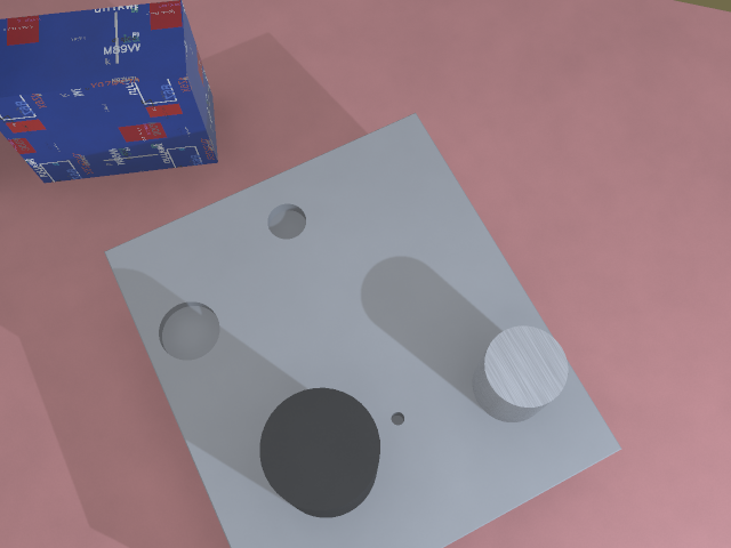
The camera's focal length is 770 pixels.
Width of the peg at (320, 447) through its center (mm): 46 millimetres
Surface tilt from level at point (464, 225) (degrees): 0 deg
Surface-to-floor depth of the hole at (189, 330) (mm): 7 millimetres
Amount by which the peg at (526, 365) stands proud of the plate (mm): 39 millimetres
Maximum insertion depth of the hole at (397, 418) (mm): 9 millimetres
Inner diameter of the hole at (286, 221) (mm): 20 millimetres
